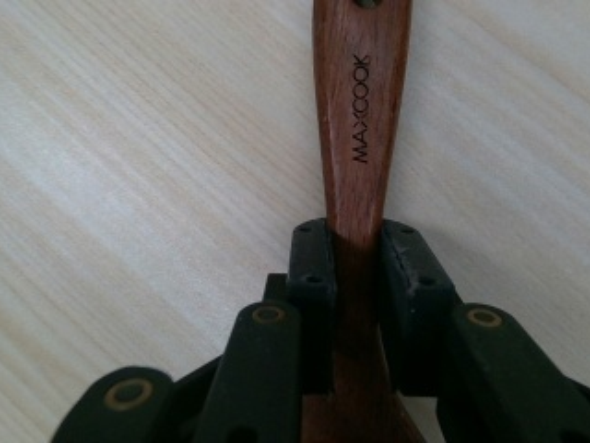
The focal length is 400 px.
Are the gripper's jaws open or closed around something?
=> Closed around a wooden handle
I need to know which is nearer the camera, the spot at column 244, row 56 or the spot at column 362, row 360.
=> spot at column 362, row 360
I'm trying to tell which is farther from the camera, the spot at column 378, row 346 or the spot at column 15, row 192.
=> spot at column 15, row 192
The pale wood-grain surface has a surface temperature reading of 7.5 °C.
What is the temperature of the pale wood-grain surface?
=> The surface temperature is 7.5 °C.
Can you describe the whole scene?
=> A black two-fingered gripper holds a dark reddish-brown wooden handle between its jaws. The handle has the word MAXCOOK marked on it in dark letters and a hole near its top end. Behind it is a pale surface with a light wood-grain pattern.
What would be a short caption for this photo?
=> Gripper holding a MAXCOOK wooden handle
